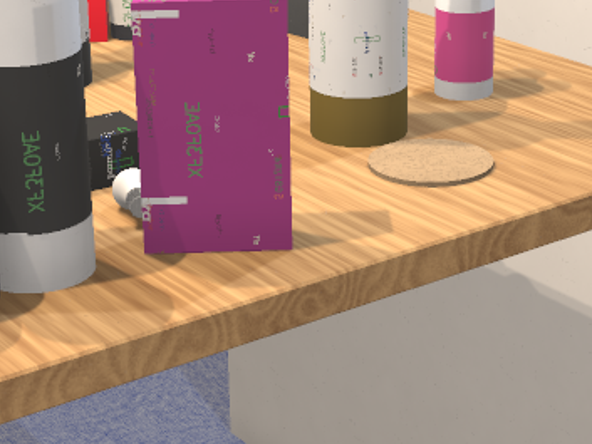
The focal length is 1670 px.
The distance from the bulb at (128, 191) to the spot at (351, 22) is 224 millimeters.
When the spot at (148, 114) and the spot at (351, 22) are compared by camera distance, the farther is the spot at (351, 22).
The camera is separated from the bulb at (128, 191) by 1151 millimeters.
